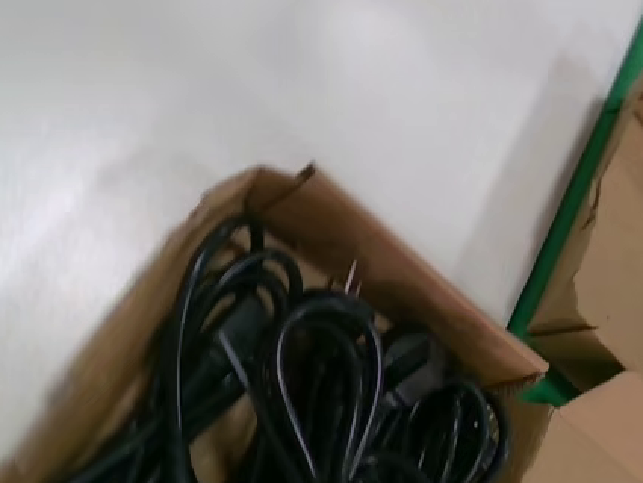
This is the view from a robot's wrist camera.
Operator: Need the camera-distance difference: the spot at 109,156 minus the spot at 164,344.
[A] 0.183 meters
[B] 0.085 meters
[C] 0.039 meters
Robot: C
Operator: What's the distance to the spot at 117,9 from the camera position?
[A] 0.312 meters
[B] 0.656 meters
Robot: A
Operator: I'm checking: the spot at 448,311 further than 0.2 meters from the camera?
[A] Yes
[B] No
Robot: A
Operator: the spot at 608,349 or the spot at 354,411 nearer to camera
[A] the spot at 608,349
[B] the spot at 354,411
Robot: B
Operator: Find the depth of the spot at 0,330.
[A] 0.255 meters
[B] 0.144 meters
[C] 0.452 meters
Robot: A
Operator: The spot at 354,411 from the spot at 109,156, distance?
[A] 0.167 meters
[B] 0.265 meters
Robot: A
